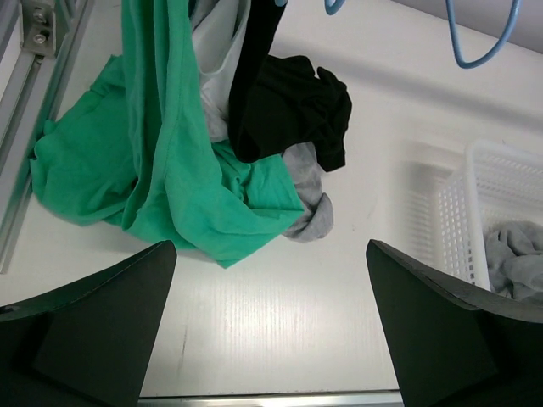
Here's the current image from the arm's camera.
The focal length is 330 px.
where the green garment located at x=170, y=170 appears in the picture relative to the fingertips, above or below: Above.
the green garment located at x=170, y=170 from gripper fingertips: 113 millimetres.
